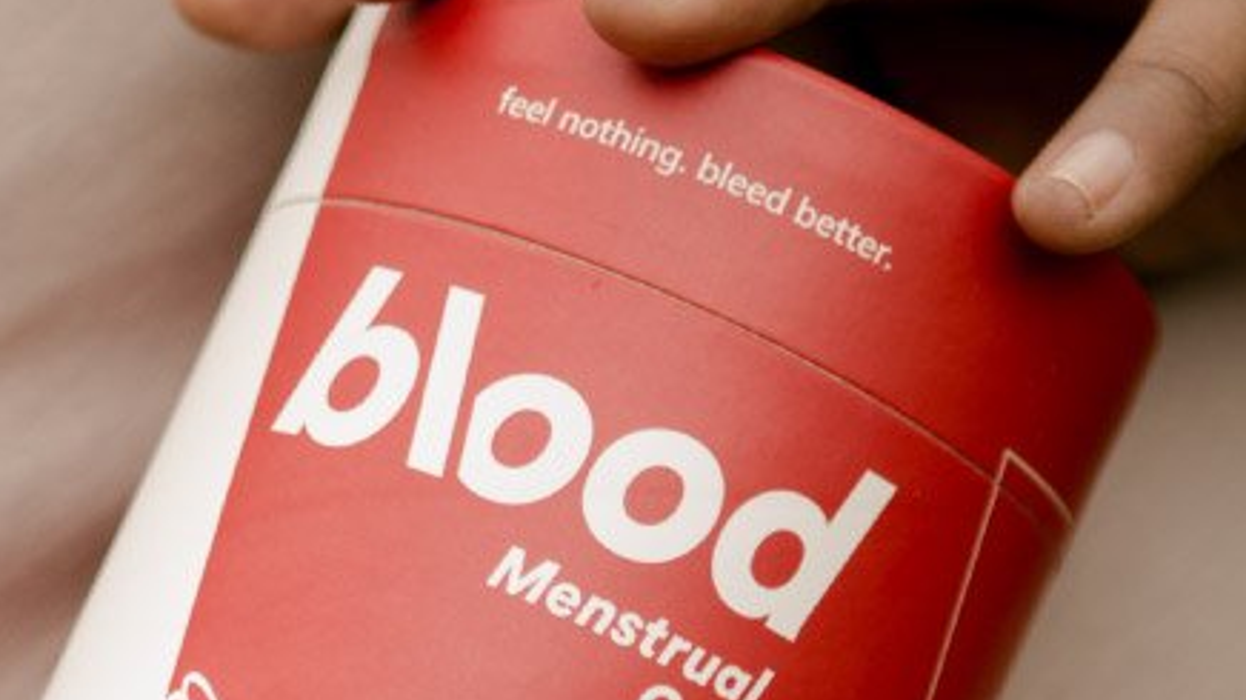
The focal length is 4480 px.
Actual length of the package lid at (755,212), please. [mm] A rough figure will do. My estimate is 70 mm.
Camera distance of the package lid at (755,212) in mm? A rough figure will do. Estimated at 374 mm.
